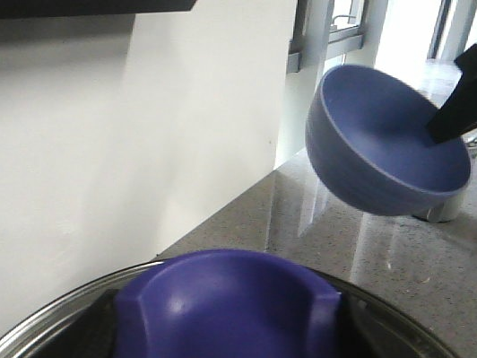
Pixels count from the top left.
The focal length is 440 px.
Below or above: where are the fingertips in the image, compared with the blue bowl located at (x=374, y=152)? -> below
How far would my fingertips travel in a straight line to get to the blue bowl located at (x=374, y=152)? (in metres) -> 0.343 m
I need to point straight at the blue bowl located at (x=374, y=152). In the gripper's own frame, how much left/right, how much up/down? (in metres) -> 0.143 m to the right, then 0.036 m down
